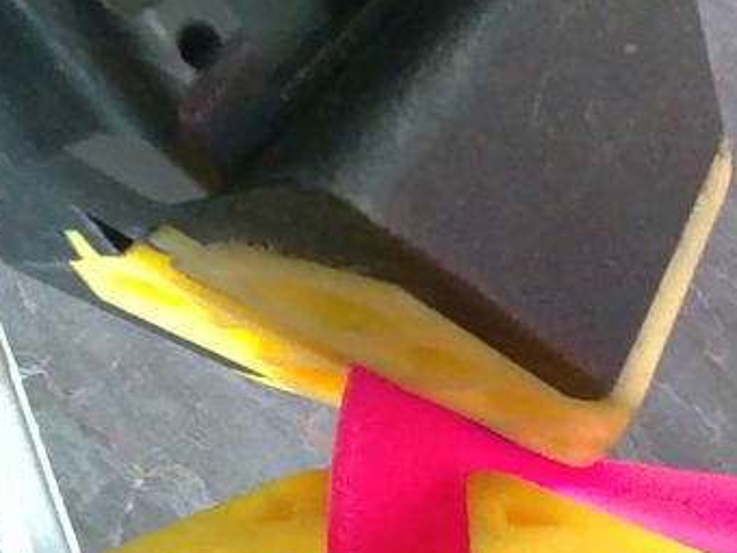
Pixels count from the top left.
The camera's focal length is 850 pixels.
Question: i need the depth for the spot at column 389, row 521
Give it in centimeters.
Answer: Somewhere near 8.3 centimeters.

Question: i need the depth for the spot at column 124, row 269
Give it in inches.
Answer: I'd estimate 3.2 inches.

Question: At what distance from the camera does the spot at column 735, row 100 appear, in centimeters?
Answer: 52.0 centimeters.

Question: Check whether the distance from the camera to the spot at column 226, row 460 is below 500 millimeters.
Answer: Yes

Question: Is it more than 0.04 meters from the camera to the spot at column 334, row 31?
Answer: Yes

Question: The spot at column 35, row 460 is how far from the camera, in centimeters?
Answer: Roughly 28.9 centimeters from the viewpoint.

